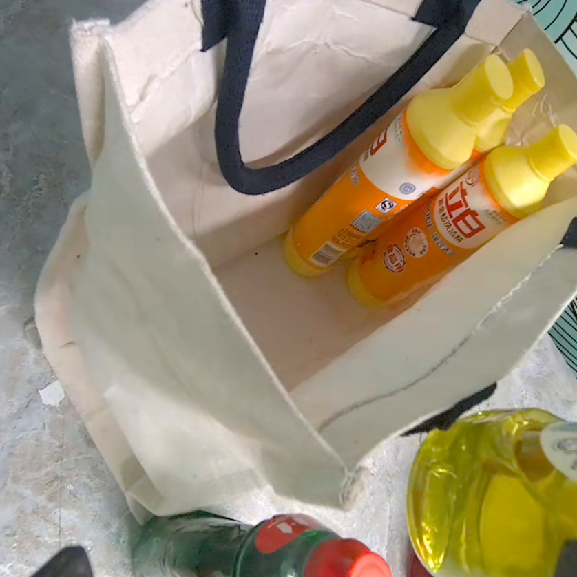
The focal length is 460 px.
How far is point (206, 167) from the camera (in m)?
0.269
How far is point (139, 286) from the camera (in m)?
0.164
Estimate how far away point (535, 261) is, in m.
0.284
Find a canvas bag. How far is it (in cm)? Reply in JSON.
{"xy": [237, 383], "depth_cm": 14.9}
